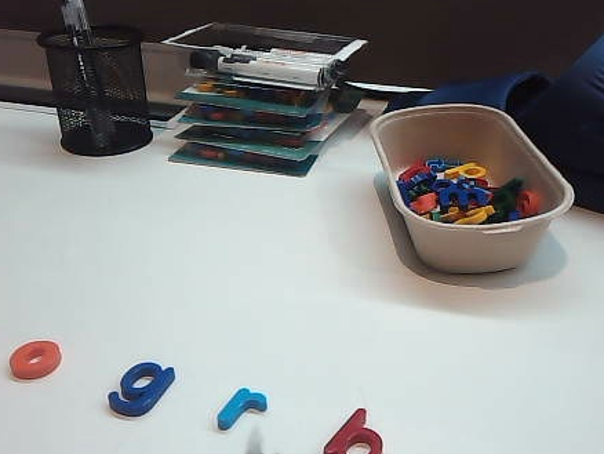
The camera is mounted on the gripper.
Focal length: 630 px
From the look of it, the light blue letter at (242, 407) is 0.307 m from the camera.
A string stretched from the light blue letter at (242, 407) to the surface at (333, 209) would measure 0.222 m.
Relative to the camera, the surface at (240, 356) sits at a depth of 0.345 m.
Seen from the camera, the surface at (407, 420) lies at a depth of 0.305 m.
From the viewpoint of this photo, the surface at (68, 422) is 0.304 m away.
The camera's distance to the surface at (186, 8) comes out to 0.732 m.
The real-world distance between the surface at (159, 359) and the surface at (68, 422) is approximately 0.056 m.
The distance from the surface at (186, 8) to the surface at (310, 225) is 0.387 m.
